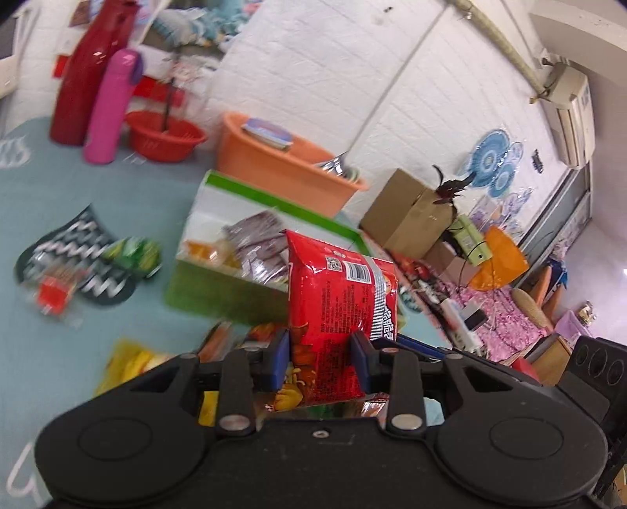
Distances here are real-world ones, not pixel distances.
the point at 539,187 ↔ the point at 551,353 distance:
140.7 cm
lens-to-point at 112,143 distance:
36.0 cm
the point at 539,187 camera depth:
145.5 cm
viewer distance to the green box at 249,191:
41.4 cm
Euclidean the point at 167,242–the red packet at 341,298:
27.8 cm
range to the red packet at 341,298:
14.6 cm
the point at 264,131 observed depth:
52.5 cm
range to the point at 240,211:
43.0 cm
